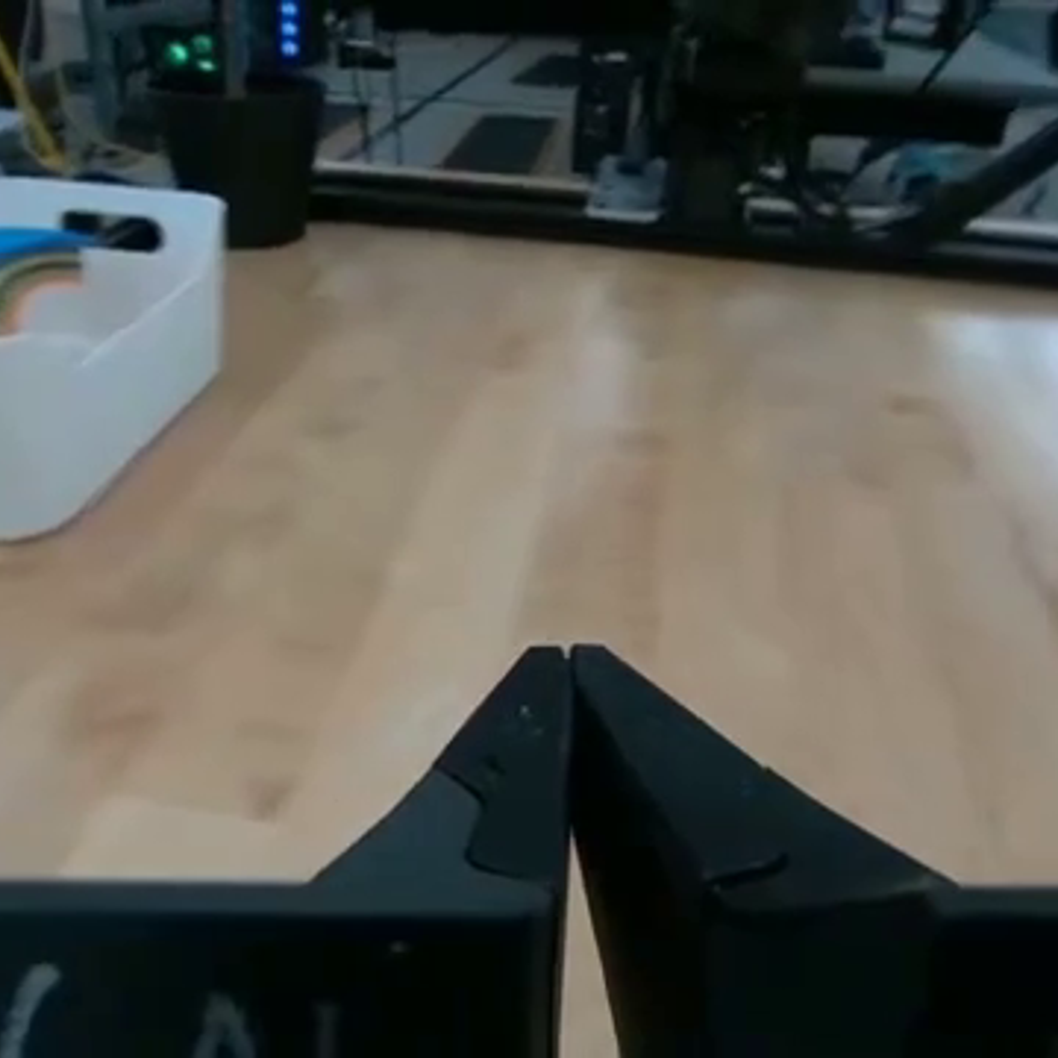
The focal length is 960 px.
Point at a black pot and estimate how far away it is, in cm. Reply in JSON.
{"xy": [239, 142], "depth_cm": 61.0}
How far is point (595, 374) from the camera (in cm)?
50.2
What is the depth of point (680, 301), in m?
0.602
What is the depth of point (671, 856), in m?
0.064
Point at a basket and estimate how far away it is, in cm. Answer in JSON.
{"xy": [4, 424], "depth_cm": 32.7}
